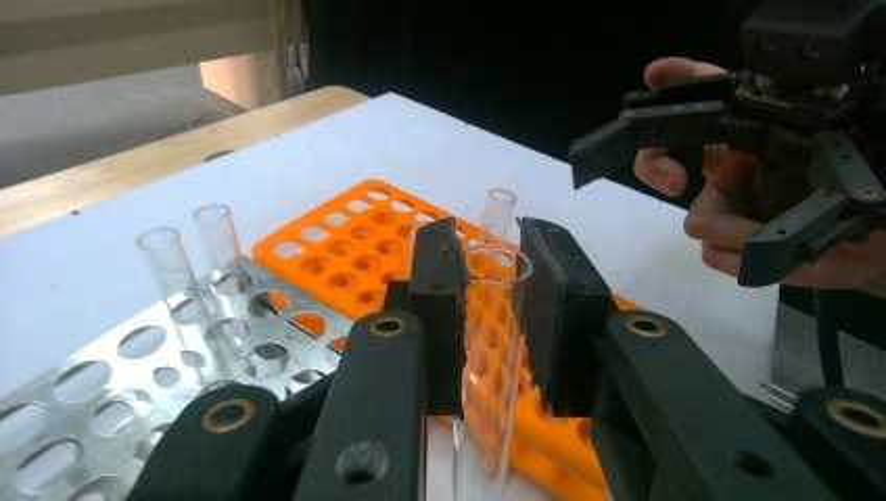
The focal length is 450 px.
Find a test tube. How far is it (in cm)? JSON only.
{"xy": [157, 243], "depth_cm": 18.0}
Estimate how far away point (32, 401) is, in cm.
16.2
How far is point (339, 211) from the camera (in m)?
0.320
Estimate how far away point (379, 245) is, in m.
0.299
